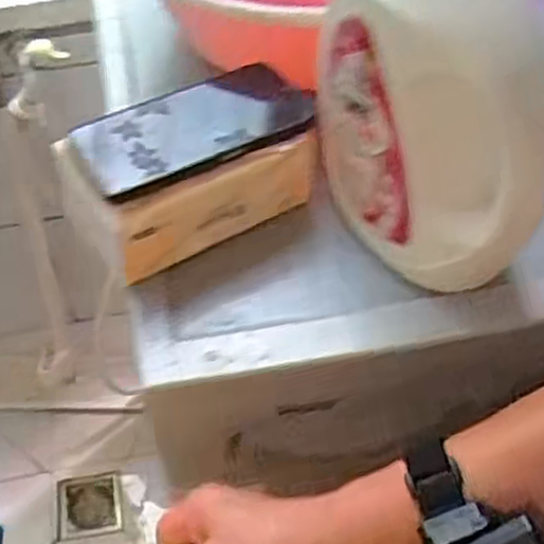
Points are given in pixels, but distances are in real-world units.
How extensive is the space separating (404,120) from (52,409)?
45.38 inches

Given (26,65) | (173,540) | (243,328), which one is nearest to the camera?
(173,540)

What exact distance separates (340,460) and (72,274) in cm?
101.2

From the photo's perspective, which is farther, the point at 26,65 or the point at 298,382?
the point at 26,65

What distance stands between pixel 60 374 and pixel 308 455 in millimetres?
980

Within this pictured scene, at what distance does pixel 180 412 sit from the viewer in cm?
52.3

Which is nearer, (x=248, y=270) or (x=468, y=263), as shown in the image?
(x=468, y=263)

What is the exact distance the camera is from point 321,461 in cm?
57.5

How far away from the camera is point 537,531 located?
0.395m

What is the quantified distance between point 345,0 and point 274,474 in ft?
1.064

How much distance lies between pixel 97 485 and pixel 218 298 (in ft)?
3.086

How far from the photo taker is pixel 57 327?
5.127ft

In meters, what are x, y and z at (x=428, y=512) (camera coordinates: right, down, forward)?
(0.079, 0.122, 0.425)

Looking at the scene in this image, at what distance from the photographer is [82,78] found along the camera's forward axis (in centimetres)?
107.4

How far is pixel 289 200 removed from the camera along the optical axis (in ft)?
1.903

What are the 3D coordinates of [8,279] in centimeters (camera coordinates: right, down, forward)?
(-48.1, 1.5, 144.3)

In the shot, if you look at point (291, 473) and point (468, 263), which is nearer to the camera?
point (468, 263)

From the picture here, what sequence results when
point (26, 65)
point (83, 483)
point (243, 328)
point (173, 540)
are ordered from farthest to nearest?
point (83, 483) → point (26, 65) → point (243, 328) → point (173, 540)

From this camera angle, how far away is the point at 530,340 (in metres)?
0.535

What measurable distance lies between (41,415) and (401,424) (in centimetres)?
102.3

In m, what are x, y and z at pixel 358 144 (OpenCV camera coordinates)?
(0.056, -0.083, 0.518)

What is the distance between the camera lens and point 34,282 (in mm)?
1468

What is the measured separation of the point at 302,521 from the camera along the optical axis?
0.443m
